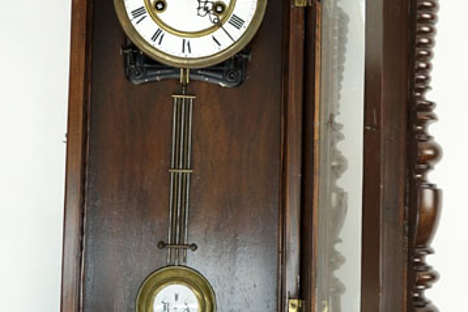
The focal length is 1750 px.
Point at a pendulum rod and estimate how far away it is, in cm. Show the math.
Pixel: (181, 174)
Endpoints: (178, 263), (183, 69)
Size in pixels = sqrt((183 - 178)^2 + (263 - 69)^2) = 194 px
Actual size ≈ 21.3 cm
Depth = focal length * actual size / size in pixels = 1750 * 21.3 / 194 = 192.1 cm
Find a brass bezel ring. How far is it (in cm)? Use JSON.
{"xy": [166, 54], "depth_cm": 187.7}
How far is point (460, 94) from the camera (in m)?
2.023
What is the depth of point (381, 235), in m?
1.558
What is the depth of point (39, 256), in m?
1.976
